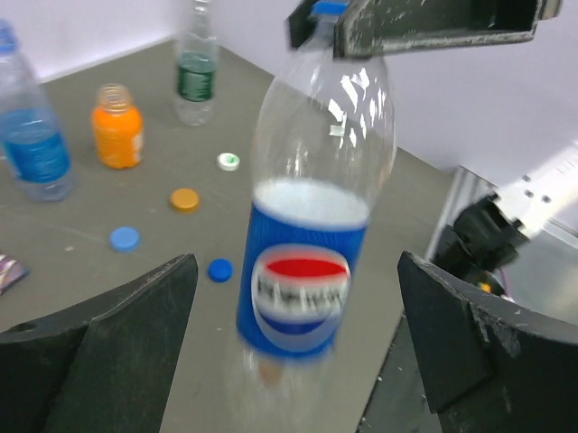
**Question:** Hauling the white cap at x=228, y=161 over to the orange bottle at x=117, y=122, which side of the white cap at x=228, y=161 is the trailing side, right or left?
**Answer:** right

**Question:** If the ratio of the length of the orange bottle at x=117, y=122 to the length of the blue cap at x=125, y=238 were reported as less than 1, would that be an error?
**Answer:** yes

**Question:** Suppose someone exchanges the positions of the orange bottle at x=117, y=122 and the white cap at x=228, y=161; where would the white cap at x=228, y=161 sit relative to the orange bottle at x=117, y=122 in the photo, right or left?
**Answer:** left

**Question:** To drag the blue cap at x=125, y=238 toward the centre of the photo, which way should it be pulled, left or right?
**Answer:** right

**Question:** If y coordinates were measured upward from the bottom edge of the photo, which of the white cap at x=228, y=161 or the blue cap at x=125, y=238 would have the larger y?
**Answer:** the white cap

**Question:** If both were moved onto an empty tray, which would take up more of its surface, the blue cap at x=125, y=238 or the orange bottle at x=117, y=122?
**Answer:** the orange bottle

